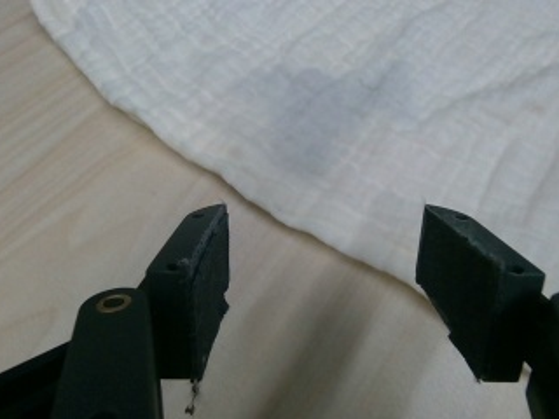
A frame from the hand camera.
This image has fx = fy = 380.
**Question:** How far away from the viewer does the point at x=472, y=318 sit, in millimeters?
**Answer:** 74 millimeters

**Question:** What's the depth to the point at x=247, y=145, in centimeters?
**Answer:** 15.9 centimeters

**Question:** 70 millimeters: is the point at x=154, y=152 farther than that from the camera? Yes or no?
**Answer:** Yes

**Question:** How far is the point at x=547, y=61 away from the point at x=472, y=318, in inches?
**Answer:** 6.7 inches

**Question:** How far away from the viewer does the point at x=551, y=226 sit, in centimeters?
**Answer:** 14.2 centimeters

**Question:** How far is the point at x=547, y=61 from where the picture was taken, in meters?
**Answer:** 0.181 meters

